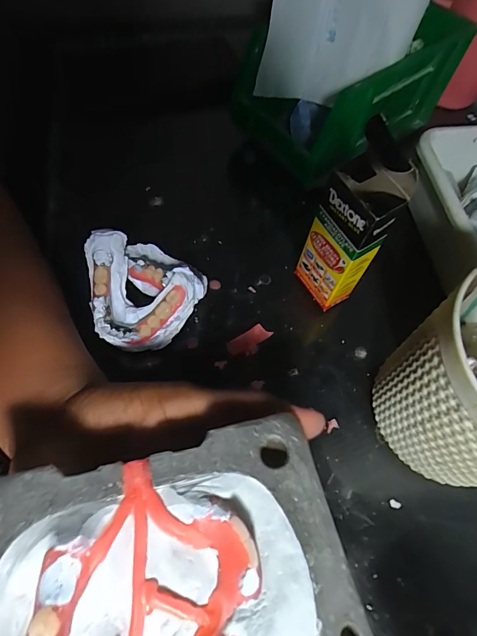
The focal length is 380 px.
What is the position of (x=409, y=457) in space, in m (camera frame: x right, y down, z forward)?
(0.098, 0.081, 0.220)

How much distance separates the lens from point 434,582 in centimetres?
21.1

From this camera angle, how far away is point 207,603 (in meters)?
0.121

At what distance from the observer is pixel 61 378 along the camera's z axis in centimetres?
19.7

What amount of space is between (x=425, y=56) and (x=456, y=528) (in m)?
0.323

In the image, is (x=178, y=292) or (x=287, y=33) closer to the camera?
(x=178, y=292)

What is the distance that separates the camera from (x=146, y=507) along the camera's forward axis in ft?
0.430

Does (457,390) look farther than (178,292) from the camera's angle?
No

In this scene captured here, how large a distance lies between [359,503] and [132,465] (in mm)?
151

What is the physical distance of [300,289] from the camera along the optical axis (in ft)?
0.938

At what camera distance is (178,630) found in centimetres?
11.7

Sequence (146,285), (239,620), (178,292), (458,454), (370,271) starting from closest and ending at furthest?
(239,620), (458,454), (178,292), (146,285), (370,271)

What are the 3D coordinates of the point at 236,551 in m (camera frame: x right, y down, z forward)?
(-0.001, 0.076, 0.124)

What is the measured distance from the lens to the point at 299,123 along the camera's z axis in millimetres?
320

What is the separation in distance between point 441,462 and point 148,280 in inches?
8.04

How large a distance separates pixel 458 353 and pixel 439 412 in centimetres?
3.5

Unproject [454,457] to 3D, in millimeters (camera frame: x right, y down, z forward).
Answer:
(102, 66, 180)

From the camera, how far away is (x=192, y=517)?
12.9cm

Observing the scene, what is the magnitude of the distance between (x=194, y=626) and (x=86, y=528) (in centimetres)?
4.5

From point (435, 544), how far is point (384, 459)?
50mm

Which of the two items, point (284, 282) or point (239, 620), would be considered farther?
point (284, 282)

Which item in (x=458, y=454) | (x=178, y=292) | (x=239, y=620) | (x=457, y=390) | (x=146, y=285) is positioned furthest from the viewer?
(x=146, y=285)

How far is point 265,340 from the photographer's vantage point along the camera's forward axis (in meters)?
0.268
